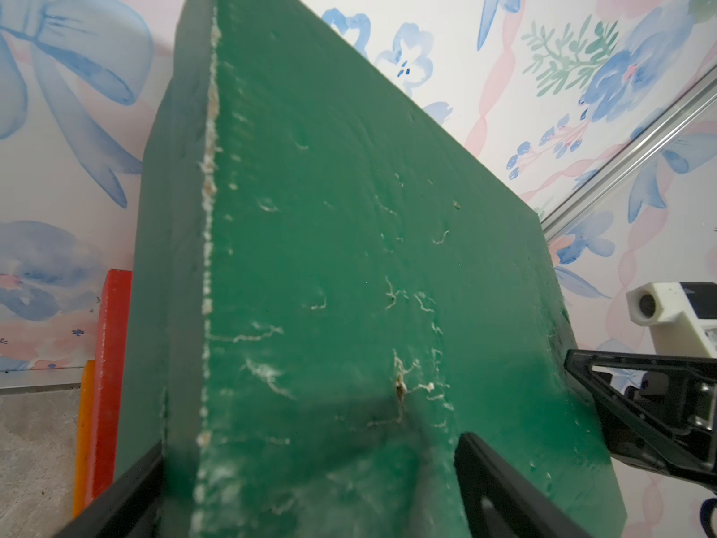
Input: How far back from the lens is point column 494, row 182, in m?
Output: That's 0.236 meters.
Input: is the camera less than 0.3 meters away from point column 640, row 30
Output: no
Input: Which is the closer of the two, point column 389, row 219 or point column 384, row 375?
Output: Point column 384, row 375 is nearer.
Input: distance from camera to point column 584, row 145, in m?
Output: I'd estimate 0.545 meters.
Input: In this picture, how far from the camera is point column 316, row 161, in m?
Output: 0.099 meters.
Input: From the camera, how far is point column 321, row 129, in m?
Output: Its depth is about 0.106 meters.
